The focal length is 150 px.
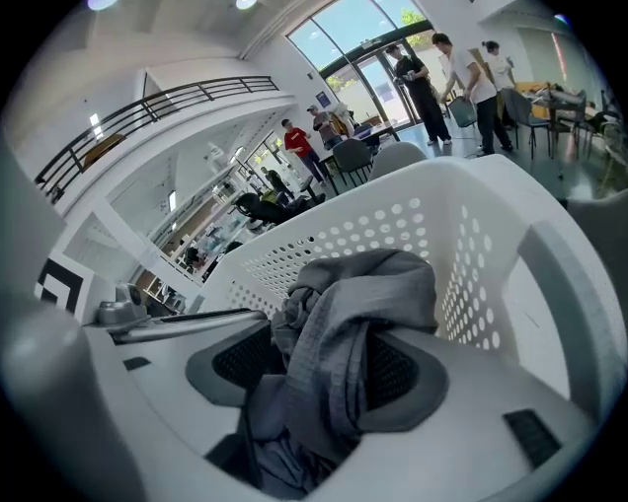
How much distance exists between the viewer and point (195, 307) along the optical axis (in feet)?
0.654

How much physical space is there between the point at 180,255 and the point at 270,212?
58.87 inches

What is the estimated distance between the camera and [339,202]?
5.25 inches

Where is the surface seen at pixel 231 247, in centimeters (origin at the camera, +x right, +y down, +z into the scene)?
(-141.2, -6.4, 236.0)

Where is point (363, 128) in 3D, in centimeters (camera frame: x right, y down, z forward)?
(79.0, -192.7, 188.4)

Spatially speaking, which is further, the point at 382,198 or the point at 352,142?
the point at 352,142

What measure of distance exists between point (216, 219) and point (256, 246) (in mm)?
2427

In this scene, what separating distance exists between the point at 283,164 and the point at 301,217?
223.65 inches

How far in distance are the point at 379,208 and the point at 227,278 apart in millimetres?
272

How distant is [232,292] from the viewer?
25.6 centimetres

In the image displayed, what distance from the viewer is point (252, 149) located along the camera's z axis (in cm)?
430.6

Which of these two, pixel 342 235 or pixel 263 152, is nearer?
pixel 342 235

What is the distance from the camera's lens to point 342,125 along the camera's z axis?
326.4 centimetres

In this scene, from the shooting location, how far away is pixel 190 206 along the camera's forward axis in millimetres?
2018

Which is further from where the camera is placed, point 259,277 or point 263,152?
point 263,152

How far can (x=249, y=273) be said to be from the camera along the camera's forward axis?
0.273 meters

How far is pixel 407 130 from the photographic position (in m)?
2.871
